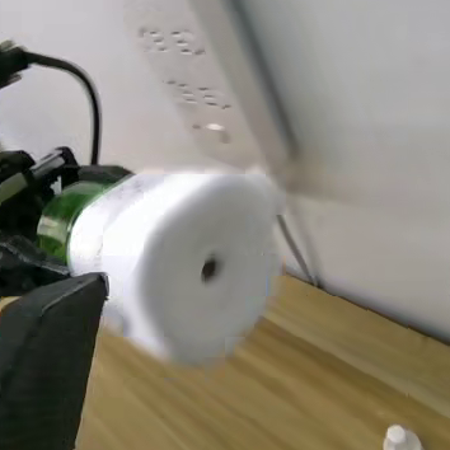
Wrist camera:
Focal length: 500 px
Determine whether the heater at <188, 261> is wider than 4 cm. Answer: Yes
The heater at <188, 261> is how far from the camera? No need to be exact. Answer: 14 cm
